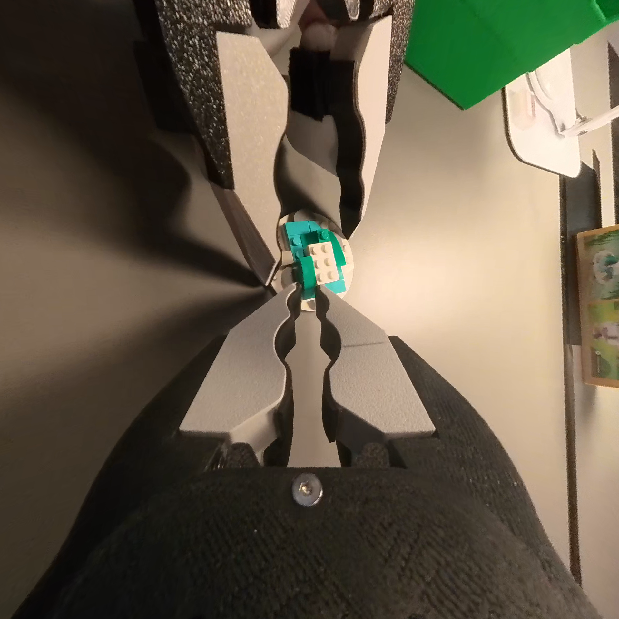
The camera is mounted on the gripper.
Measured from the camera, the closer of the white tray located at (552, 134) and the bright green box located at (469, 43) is the bright green box.
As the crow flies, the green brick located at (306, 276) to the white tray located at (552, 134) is 39.9 centimeters.
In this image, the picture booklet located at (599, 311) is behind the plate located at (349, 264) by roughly 13.9 centimeters.
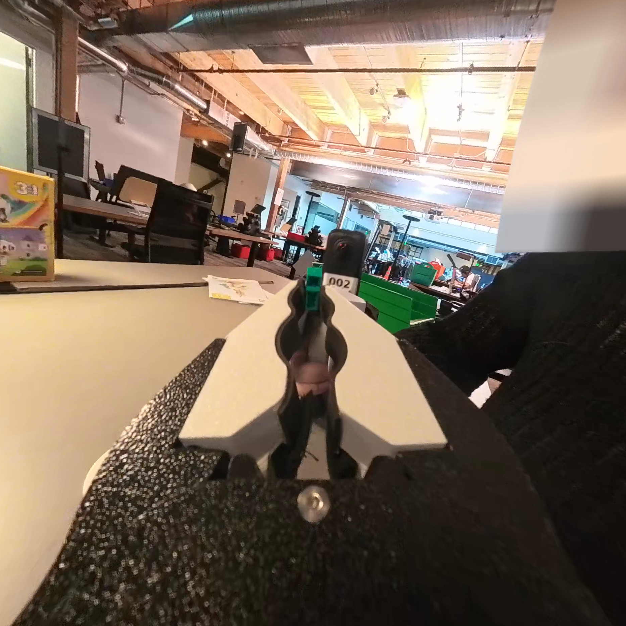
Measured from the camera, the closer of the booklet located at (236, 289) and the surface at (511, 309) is the surface at (511, 309).
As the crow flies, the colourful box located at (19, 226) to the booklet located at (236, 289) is 34.7 centimeters.
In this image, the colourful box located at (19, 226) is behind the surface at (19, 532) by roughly 22.3 centimeters.
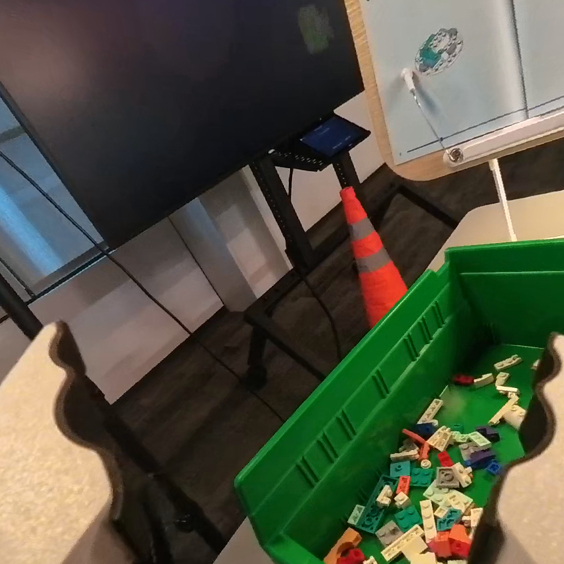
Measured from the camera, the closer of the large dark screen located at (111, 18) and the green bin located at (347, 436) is the green bin.
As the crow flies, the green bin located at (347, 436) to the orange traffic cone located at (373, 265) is 124.0 centimeters.
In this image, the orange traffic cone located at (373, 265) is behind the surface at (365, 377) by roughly 118.2 centimeters.
